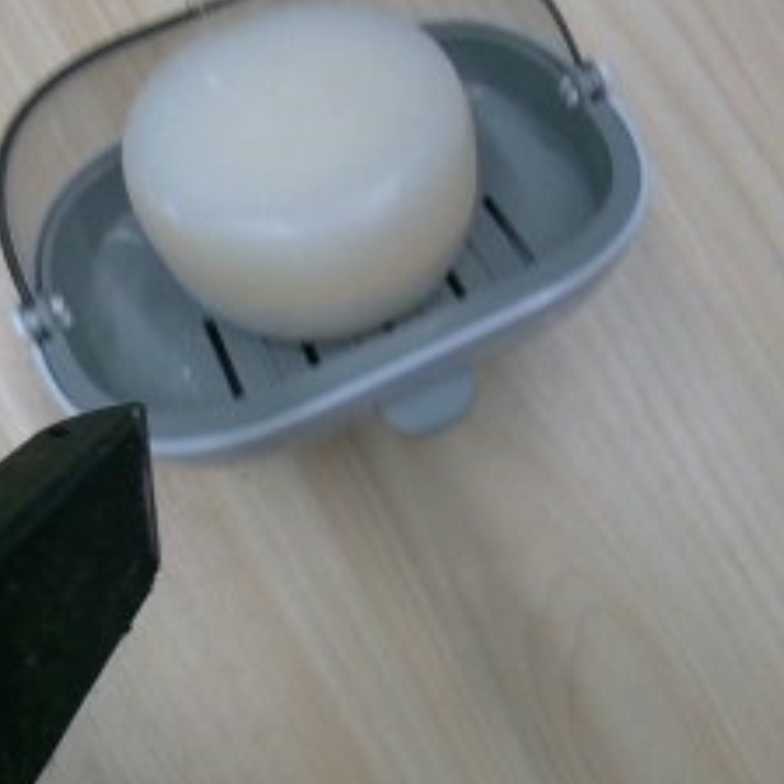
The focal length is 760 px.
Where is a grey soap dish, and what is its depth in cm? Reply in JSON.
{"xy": [103, 337], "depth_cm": 16.5}
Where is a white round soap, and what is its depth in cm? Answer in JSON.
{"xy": [299, 145], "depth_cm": 14.5}
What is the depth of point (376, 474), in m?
0.199
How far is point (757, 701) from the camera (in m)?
0.206
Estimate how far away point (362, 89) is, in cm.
14.8
